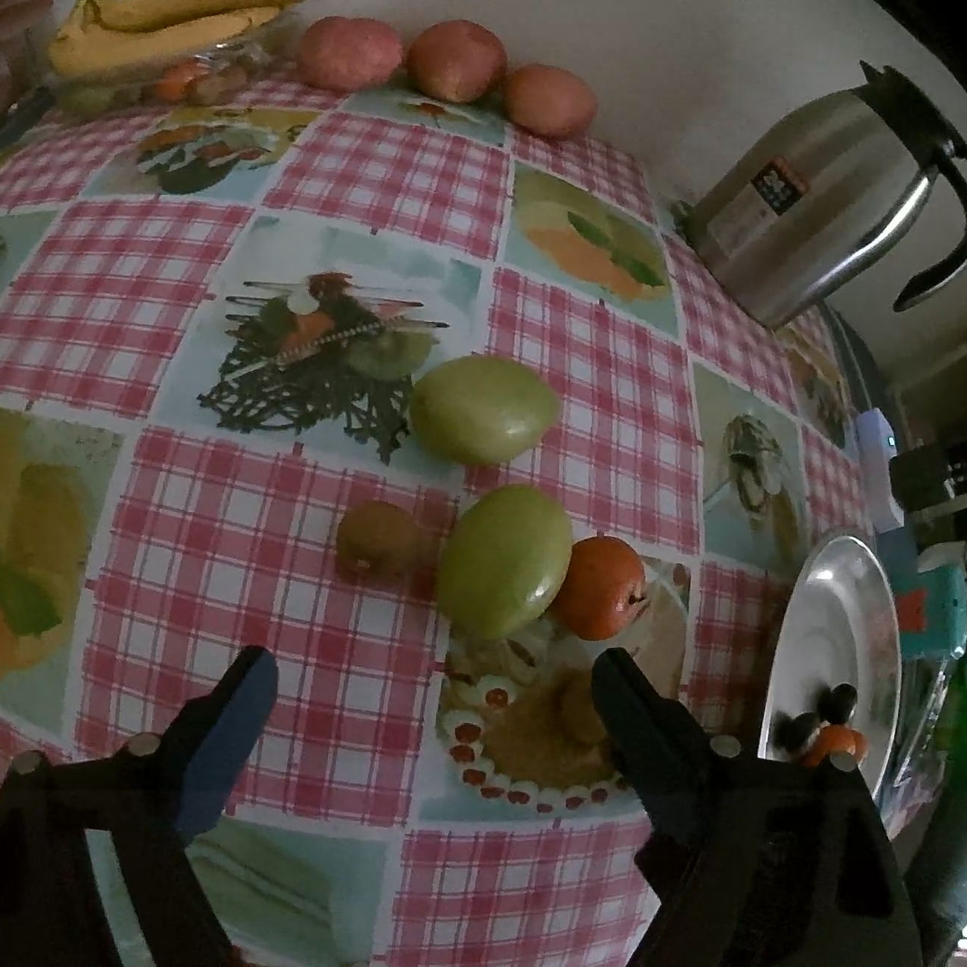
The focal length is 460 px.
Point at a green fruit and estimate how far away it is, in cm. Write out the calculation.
Location: (504, 559)
Endpoints: (466, 633), (541, 493)
Size in the image = √((541 - 466)² + (633 - 493)²) = 159 px
True size ≈ 4.9 cm
Depth = focal length · true size / size in the image = 460 · 4.9 / 159 = 14.2 cm
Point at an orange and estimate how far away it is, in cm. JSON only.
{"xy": [603, 592], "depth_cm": 14.4}
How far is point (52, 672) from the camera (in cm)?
11.5
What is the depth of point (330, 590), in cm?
15.0
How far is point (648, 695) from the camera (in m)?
0.086
